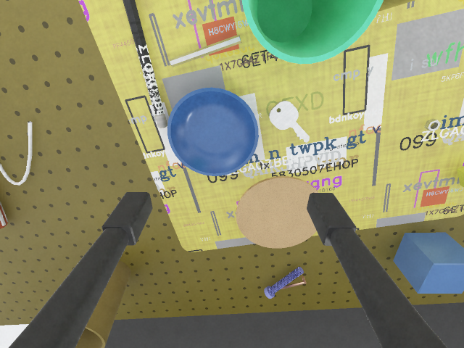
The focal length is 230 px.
In the end effector frame, the vertical misalignment between the approach axis and the cup located at (309, 26) is 7.4 cm up.
Along where the gripper points, the separation between its tips and the bowl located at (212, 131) is 13.0 cm.
In my own camera frame, to point at the surface at (40, 92) I have to go up.
Counting only the direction the gripper points, the coaster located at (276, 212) is ahead of the jaw tips by 12.4 cm.
